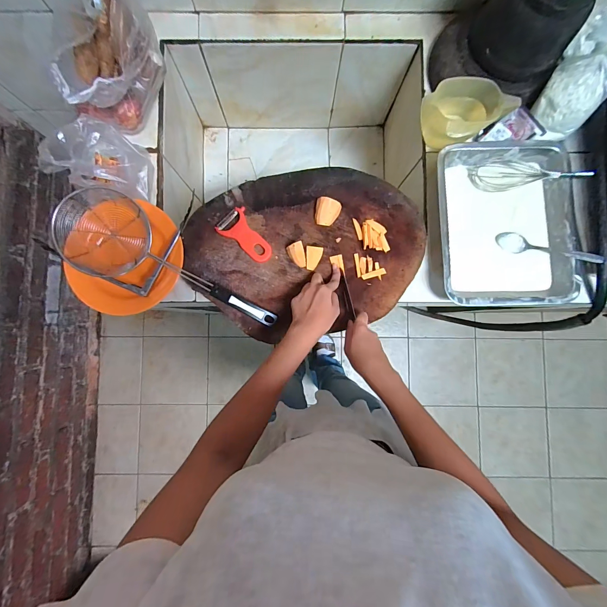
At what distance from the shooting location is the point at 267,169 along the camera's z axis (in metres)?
0.88

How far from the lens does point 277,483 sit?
0.23 metres

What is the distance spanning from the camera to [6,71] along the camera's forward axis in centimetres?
73.5

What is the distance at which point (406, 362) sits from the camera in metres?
1.34

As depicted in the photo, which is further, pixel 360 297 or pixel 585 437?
pixel 585 437

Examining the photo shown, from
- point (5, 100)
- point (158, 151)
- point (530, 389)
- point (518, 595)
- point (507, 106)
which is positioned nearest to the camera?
point (518, 595)

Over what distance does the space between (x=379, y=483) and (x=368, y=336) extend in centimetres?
27.0

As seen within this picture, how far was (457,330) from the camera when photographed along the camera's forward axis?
1331mm

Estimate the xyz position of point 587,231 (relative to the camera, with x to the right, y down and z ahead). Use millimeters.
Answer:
(534, -138, 584)

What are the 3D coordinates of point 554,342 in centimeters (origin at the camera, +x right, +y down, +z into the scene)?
(106.0, 16.4, 132.0)

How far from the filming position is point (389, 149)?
82.0cm

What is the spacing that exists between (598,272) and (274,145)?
803mm

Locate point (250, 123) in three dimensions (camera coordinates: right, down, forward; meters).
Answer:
(-0.151, -0.512, 0.838)

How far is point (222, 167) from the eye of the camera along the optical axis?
86.8cm

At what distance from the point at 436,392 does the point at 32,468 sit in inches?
59.70

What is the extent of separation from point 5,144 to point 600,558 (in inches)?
103.30

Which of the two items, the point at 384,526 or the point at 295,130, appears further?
the point at 295,130

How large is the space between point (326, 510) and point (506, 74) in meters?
0.71

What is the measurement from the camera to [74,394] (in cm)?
114.0

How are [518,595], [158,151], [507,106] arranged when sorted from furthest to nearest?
[158,151] → [507,106] → [518,595]

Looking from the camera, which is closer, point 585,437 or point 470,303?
point 470,303

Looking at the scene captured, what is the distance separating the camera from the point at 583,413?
1331 mm

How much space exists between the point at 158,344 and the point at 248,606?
128.9 centimetres
